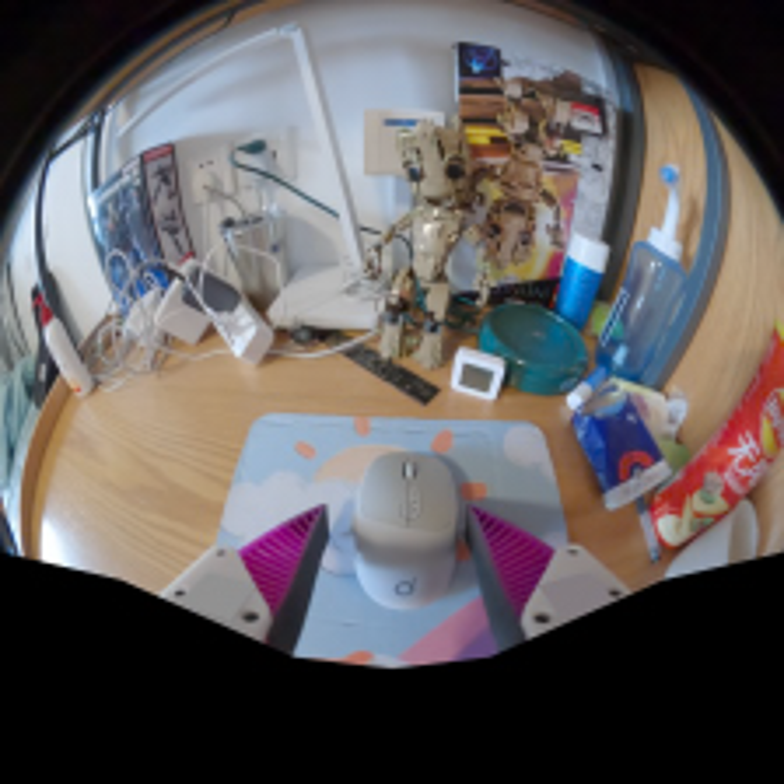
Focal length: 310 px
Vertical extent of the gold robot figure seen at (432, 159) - 22 cm.
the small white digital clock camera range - 26 cm.
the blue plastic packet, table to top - 3 cm.
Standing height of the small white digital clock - 4 cm.
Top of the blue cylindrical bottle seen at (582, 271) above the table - 13 cm.
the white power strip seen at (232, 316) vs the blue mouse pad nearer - The blue mouse pad.
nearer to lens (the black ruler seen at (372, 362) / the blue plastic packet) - The blue plastic packet.
